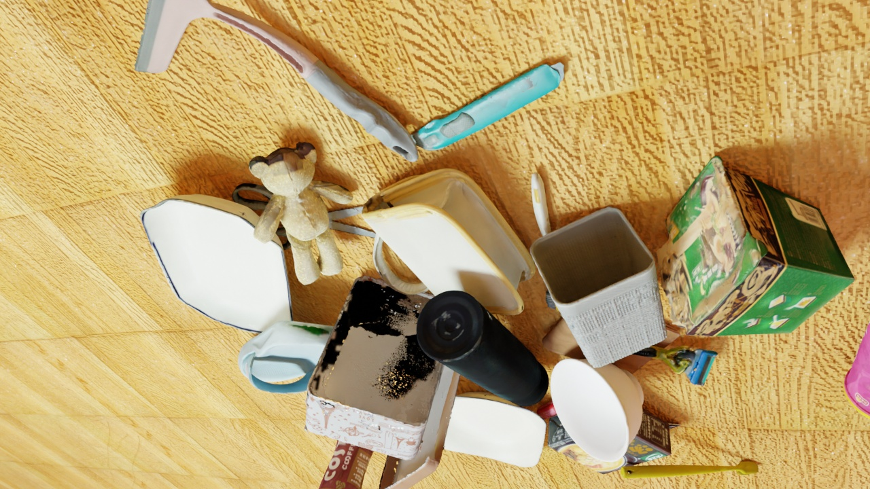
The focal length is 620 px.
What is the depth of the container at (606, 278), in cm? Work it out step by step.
Edges: (573, 221), (634, 353)
Physical size parallel to the image plane ~ 13.5 cm
Apparent size = sqrt((634 - 573)**2 + (353 - 221)**2) = 145 px
Depth = focal length * physical size / apparent size = 620 * 13.5 / 145 = 57.7 cm
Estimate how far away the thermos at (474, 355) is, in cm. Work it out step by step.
Edges: (421, 309), (548, 383)
Physical size parallel to the image plane ~ 15.7 cm
Apparent size = sqrt((548 - 421)**2 + (383 - 309)**2) = 147 px
Depth = focal length * physical size / apparent size = 620 * 15.7 / 147 = 66.2 cm
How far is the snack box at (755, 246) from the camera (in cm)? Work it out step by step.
Edges: (657, 267), (849, 267)
Physical size parallel to the image plane ~ 15.8 cm
Apparent size = 849 - 657 = 192 px
Depth = focal length * physical size / apparent size = 620 * 15.8 / 192 = 51.0 cm
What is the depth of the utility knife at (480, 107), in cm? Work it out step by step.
Edges: (417, 146), (564, 70)
Physical size parallel to the image plane ~ 13.9 cm
Apparent size = sqrt((564 - 417)**2 + (146 - 70)**2) = 165 px
Depth = focal length * physical size / apparent size = 620 * 13.9 / 165 = 52.2 cm
